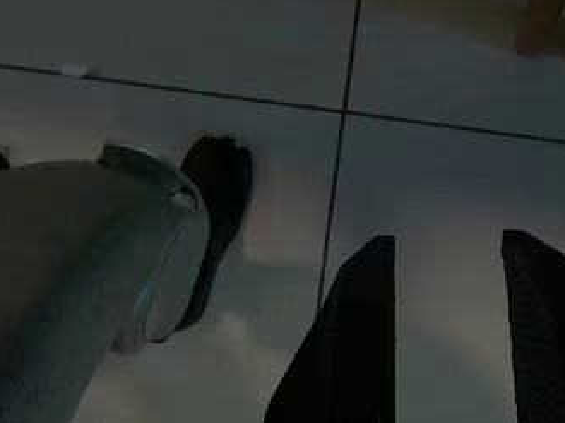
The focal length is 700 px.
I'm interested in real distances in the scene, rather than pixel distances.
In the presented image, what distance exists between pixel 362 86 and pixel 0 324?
1.762 feet

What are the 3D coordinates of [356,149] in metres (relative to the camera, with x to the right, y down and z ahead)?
(0.073, -0.060, 0.669)

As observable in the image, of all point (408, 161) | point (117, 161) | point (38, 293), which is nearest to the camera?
point (38, 293)

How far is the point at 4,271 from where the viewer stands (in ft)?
0.631

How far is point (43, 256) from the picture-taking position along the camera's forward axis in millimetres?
207

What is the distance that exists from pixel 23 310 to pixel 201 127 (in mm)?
511

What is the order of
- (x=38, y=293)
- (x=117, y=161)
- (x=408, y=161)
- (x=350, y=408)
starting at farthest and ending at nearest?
(x=408, y=161) > (x=117, y=161) > (x=38, y=293) > (x=350, y=408)

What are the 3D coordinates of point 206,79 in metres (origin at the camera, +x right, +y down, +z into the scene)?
(-0.073, -0.128, 0.681)

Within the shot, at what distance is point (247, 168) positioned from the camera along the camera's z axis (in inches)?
26.82

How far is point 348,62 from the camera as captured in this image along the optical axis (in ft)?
2.205

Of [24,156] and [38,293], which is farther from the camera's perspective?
[24,156]

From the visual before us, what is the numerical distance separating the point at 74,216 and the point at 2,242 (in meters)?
0.034

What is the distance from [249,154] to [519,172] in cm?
26.7

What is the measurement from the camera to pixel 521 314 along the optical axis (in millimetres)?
94

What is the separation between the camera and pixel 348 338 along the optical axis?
0.080 m

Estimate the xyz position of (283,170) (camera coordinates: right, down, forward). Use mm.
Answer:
(2, -40, 679)

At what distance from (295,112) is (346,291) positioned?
60.0 centimetres

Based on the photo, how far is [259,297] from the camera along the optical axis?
0.684m

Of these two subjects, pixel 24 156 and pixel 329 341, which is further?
pixel 24 156

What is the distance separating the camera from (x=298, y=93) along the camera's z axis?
67.5 cm

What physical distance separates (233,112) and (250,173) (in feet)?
0.204

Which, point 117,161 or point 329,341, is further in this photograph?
point 117,161

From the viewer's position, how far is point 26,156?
69.6cm
